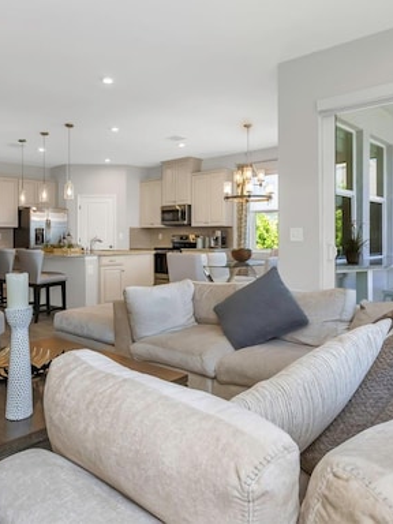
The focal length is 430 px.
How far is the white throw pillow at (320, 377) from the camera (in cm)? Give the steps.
Edges: (244, 409), (390, 321)
Physical size ≈ 38.7 cm
Size in pixels = √((390 - 244)² + (409 - 321)²) = 170 px
Depth = focal length · physical size / size in pixels = 430 · 38.7 / 170 = 97.9 cm
